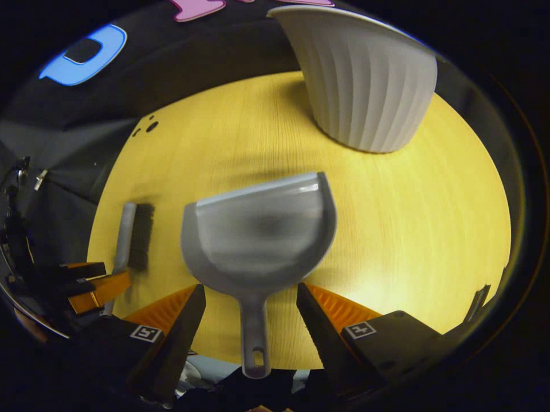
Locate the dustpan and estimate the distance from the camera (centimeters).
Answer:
[259,232], 24.4 centimeters

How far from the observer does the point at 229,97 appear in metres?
0.408

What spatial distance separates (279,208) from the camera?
0.249 meters

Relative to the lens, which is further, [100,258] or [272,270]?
[100,258]

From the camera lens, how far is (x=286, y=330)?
0.189 metres

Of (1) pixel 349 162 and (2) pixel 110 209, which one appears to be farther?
(2) pixel 110 209

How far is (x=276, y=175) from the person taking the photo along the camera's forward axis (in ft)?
0.926

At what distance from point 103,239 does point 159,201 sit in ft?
0.805

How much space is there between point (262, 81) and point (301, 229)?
47.3 cm

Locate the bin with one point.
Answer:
[365, 80]

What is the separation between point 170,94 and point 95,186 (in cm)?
59.7

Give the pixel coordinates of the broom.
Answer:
(133,234)

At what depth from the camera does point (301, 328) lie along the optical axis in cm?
18.8

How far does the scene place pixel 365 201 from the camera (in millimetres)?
235

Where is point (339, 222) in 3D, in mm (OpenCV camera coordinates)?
(87, 24, 233)

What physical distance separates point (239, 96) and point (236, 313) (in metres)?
0.534

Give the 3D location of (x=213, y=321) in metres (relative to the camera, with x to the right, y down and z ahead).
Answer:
(-0.082, 0.194, 0.209)

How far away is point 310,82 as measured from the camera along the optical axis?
20.1cm

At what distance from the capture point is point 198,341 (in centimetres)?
19.6

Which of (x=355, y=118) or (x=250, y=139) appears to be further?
(x=250, y=139)
